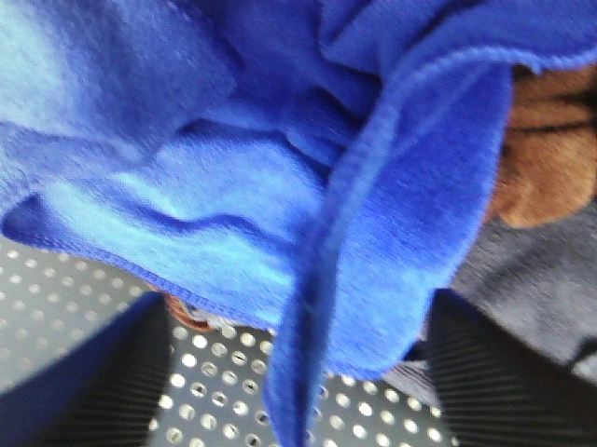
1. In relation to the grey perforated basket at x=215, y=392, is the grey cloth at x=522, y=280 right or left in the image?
Right
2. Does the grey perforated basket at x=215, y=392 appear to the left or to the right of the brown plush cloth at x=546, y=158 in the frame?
Left
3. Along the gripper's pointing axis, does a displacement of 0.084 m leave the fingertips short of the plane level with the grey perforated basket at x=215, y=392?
No
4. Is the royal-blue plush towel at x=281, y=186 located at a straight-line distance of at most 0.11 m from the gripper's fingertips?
Yes
